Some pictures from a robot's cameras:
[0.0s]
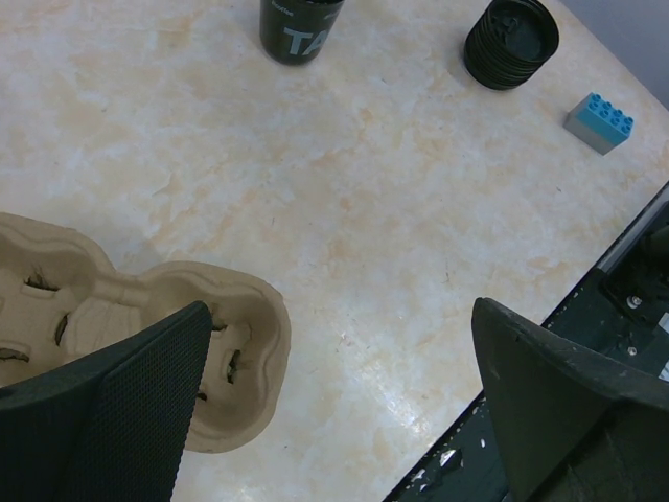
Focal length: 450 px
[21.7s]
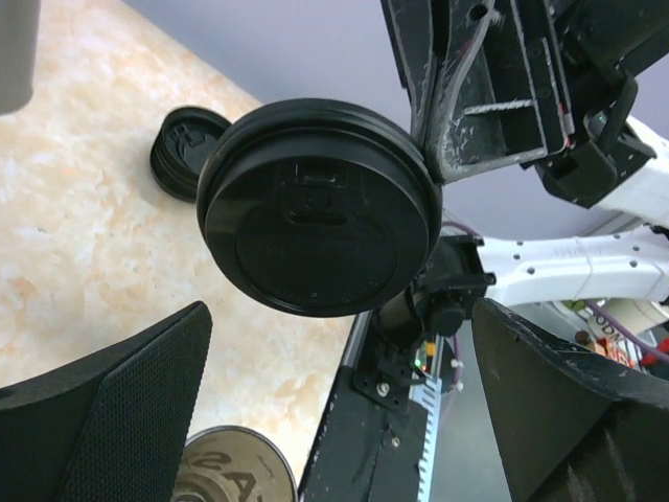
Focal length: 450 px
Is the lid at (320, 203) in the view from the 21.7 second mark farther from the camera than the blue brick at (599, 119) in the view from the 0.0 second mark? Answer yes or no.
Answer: no
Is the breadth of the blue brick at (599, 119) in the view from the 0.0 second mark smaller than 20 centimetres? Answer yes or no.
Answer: yes
